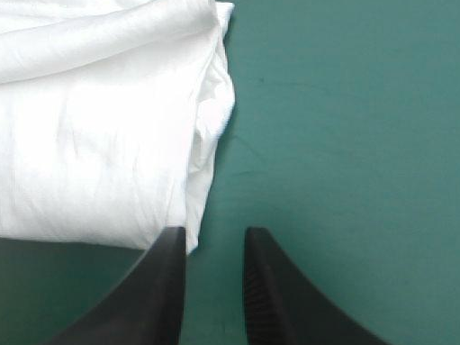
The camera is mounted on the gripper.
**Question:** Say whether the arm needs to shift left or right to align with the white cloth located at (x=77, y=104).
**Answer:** Left

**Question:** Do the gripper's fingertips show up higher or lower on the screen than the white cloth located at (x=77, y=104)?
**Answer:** Lower

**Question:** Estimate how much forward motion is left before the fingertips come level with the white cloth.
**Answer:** Around 14.9cm

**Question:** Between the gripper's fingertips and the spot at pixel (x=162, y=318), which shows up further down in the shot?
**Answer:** The spot at pixel (x=162, y=318)

